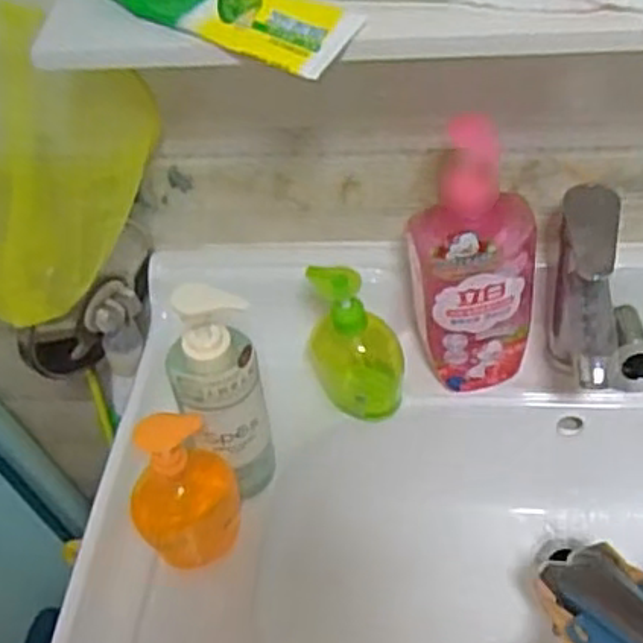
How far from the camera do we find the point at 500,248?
26.60 inches

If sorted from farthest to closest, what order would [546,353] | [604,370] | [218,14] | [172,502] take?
[546,353] → [172,502] → [604,370] → [218,14]

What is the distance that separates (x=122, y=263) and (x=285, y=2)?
349mm

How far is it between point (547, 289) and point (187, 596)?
0.42m

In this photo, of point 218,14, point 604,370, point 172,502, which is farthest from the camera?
point 172,502

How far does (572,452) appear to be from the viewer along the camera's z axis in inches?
33.43

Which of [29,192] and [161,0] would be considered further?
[29,192]

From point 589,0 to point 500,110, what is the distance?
0.655 feet

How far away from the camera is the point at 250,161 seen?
0.78 m

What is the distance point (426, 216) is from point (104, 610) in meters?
0.41

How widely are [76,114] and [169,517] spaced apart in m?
0.32

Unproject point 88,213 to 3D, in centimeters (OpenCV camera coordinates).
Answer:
(-18.2, -8.3, 71.8)

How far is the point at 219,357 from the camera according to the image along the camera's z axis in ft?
2.10

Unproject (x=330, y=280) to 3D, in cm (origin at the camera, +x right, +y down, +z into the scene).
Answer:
(0.8, -3.2, 69.9)

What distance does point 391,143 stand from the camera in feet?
2.44

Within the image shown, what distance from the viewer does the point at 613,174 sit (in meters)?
0.74

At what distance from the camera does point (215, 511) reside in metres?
0.72

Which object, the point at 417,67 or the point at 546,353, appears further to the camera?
the point at 546,353

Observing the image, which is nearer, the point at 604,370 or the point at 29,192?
the point at 604,370

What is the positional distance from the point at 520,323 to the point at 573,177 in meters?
0.13

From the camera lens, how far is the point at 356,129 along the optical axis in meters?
0.74

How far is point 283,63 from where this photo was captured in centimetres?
53.4

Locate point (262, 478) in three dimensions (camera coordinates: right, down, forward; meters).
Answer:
(-0.052, 0.139, 0.769)
